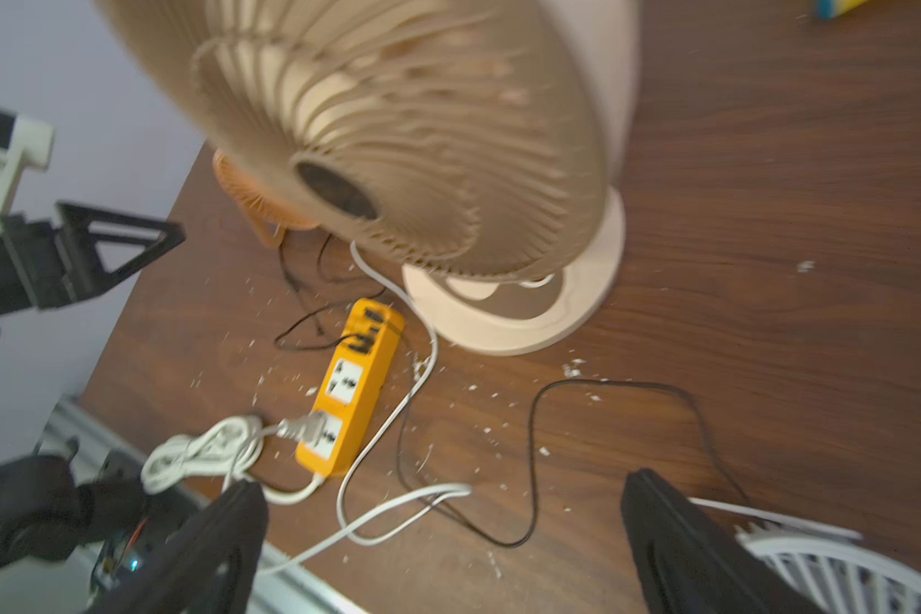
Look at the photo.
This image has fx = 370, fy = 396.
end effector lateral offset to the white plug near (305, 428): left 11.4 centimeters
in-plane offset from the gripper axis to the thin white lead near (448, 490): right 1.8 centimeters, then down 20.2 centimeters
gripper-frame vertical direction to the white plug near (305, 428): down
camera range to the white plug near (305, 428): 34.7 centimeters
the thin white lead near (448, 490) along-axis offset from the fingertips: 14.9 centimeters
